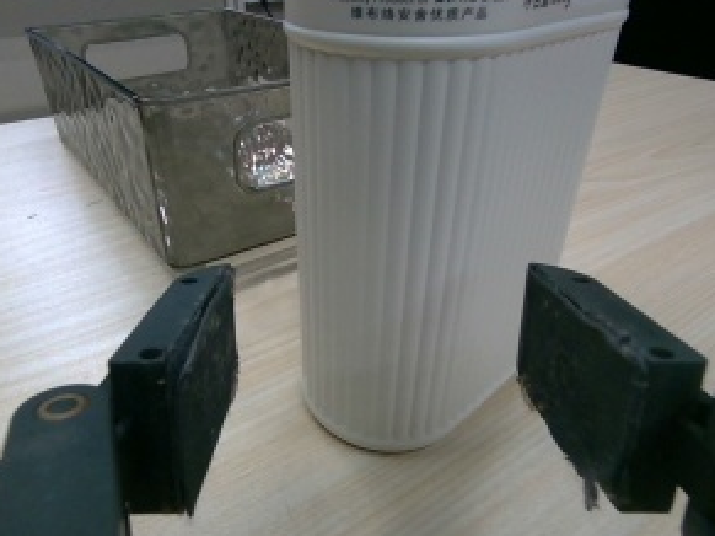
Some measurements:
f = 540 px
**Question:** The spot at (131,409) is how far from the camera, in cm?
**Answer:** 6.7 centimeters.

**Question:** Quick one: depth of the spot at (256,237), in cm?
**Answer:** That's 26.5 centimeters.

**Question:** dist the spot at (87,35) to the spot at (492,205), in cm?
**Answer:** Somewhere around 37.5 centimeters.

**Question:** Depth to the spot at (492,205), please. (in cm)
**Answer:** About 14.2 centimeters.

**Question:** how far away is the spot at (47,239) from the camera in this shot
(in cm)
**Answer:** Somewhere near 26.8 centimeters.

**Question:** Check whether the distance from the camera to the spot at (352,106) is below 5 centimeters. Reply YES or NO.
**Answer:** NO

